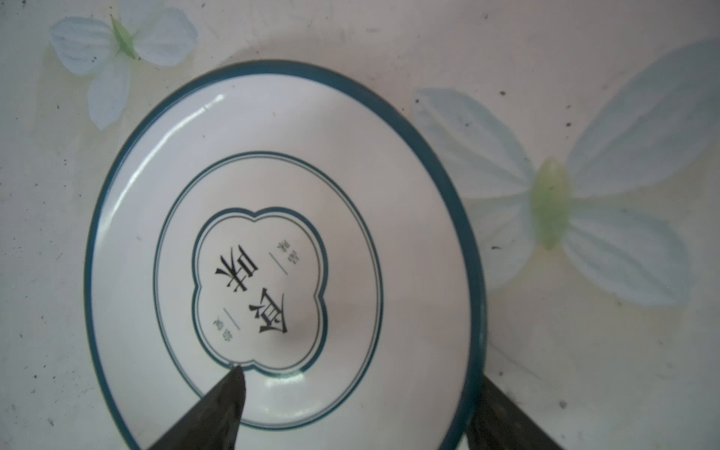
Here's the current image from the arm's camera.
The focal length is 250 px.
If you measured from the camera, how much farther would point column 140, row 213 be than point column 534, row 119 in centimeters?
approx. 3.0 cm
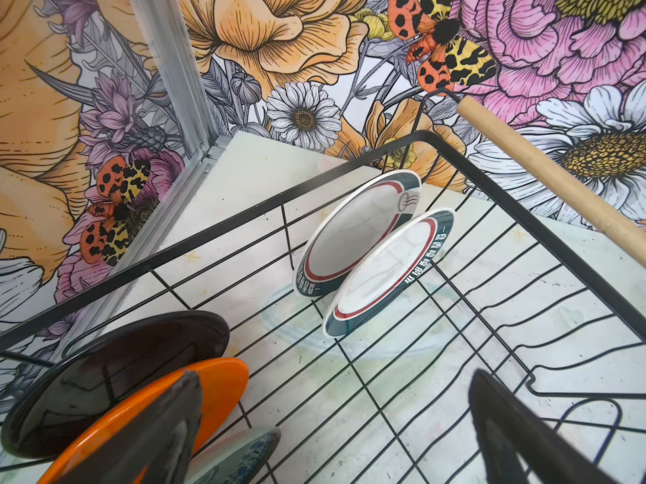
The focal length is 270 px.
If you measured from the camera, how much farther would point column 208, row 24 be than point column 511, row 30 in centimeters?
approx. 9.0 cm
